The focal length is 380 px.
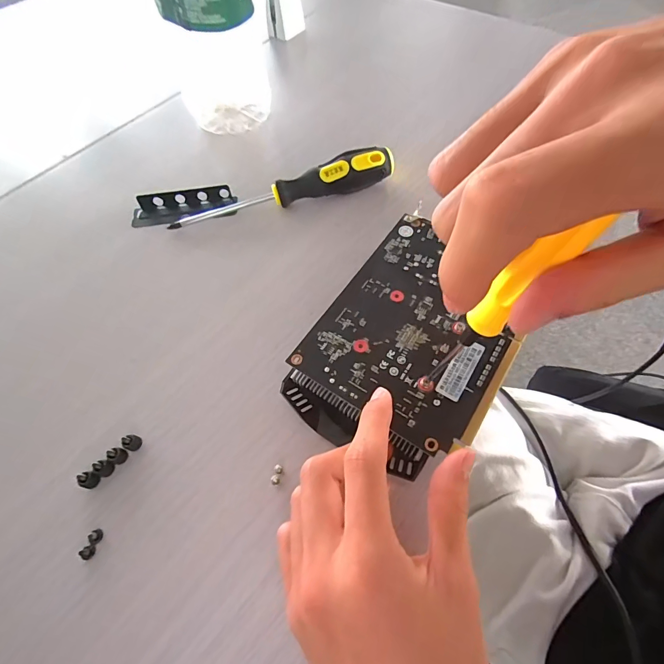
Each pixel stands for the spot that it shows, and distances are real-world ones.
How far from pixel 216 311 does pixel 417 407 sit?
0.17 metres

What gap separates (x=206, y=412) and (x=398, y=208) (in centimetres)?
23.5

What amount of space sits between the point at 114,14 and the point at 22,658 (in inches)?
37.31

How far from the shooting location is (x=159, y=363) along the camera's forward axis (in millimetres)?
263

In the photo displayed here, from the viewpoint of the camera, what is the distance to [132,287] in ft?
0.96

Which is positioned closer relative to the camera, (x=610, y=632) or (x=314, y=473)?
(x=314, y=473)

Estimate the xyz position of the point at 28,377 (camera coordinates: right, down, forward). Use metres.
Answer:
(-0.210, 0.031, 0.259)

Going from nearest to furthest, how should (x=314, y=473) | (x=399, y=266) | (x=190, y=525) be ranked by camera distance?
(x=314, y=473) < (x=190, y=525) < (x=399, y=266)

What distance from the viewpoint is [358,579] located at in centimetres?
13.9

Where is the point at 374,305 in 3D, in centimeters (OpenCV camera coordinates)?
(2.7, -1.7, 23.9)

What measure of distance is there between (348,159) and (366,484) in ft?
0.88

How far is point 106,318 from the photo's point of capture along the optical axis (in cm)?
27.9

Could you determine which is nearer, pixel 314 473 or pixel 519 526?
pixel 314 473

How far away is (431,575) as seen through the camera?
0.15 meters

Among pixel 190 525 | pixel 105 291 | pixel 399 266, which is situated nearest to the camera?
pixel 190 525

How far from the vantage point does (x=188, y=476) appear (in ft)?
0.74

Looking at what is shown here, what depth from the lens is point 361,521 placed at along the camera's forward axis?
0.487 ft

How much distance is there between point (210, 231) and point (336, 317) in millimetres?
162

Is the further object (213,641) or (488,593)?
(488,593)

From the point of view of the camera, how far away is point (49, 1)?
670 mm

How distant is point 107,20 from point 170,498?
0.90 meters

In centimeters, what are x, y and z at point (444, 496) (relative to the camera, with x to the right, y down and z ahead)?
(5.2, 7.6, 17.3)

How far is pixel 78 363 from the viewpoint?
264 mm
